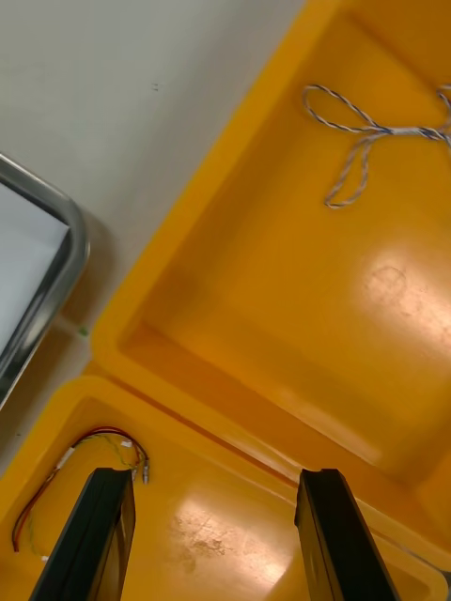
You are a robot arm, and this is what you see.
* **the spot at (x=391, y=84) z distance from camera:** 26.6 cm
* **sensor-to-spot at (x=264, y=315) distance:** 30.0 cm
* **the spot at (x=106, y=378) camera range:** 23.8 cm
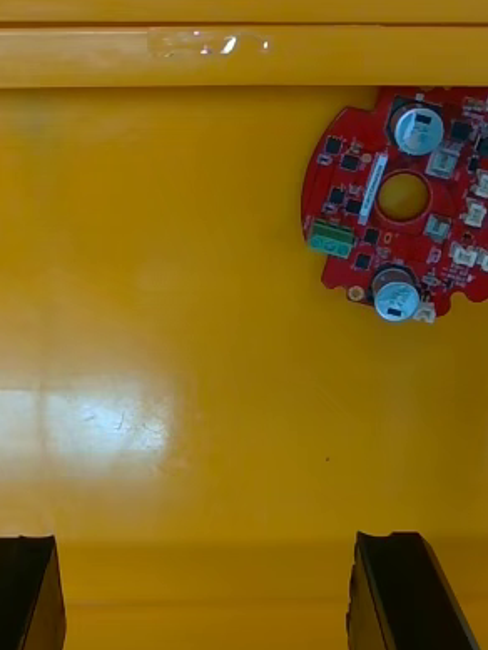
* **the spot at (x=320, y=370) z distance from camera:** 28.8 cm
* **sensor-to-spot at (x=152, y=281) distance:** 26.3 cm
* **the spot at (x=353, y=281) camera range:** 26.0 cm
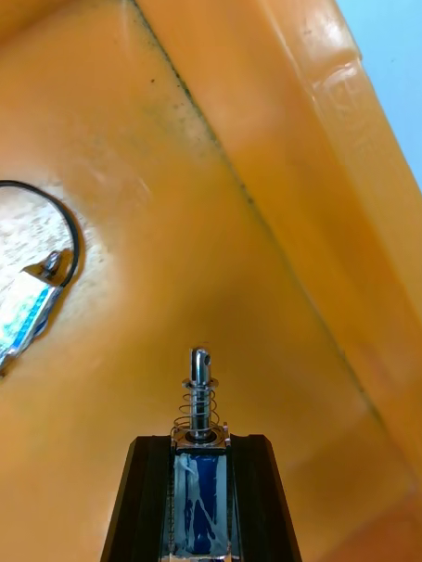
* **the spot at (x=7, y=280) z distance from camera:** 13.8 cm
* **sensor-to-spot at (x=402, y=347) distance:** 11.9 cm
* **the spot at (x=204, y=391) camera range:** 10.1 cm
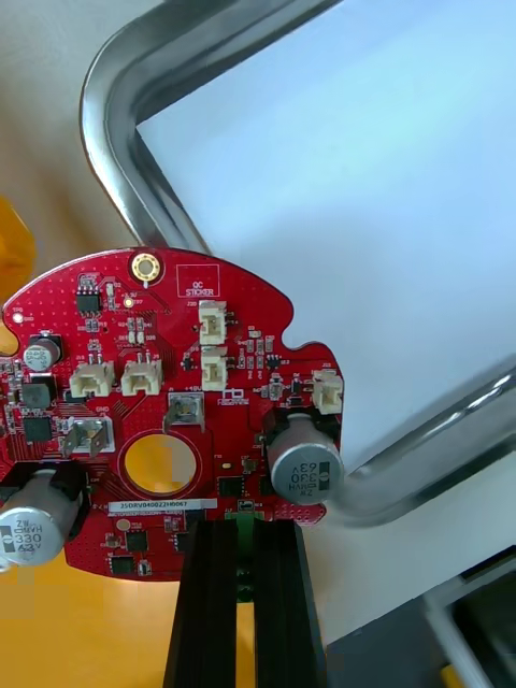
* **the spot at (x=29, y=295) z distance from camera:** 9.8 cm
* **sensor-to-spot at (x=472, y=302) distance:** 23.0 cm
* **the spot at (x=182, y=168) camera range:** 19.1 cm
